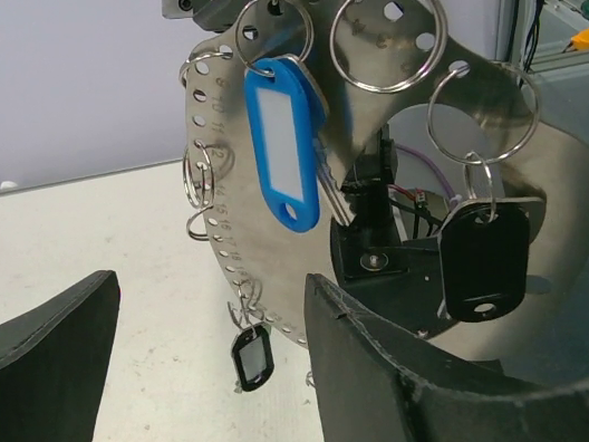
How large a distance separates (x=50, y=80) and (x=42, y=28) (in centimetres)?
9.0

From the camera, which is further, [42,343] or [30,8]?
[30,8]

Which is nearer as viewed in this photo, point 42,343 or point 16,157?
point 42,343

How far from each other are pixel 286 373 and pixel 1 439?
0.42 meters

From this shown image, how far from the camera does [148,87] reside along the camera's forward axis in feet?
2.64

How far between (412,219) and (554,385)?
24.7 cm

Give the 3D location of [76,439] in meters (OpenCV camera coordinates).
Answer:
(-0.050, 0.050, 0.104)

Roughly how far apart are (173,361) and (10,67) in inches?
24.19

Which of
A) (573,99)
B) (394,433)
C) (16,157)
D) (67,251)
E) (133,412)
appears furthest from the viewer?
(16,157)

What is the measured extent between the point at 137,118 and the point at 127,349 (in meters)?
0.47

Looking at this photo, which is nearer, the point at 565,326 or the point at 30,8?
the point at 565,326

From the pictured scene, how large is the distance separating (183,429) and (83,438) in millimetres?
365

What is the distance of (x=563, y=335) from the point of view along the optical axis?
0.46 meters

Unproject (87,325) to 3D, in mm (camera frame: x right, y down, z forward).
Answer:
(-50, 25, 112)

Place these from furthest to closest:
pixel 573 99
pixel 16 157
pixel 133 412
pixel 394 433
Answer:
1. pixel 16 157
2. pixel 573 99
3. pixel 133 412
4. pixel 394 433

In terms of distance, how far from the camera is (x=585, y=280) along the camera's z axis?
0.51 meters

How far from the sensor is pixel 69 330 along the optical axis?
9.8 centimetres

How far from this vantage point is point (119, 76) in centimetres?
79.2

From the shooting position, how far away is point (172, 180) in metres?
0.78

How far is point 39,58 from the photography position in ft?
2.52

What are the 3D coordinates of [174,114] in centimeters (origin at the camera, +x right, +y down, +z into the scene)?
(-21.4, -18.9, 83.8)

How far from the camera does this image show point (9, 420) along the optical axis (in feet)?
0.23

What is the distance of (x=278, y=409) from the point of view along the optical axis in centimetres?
44.5
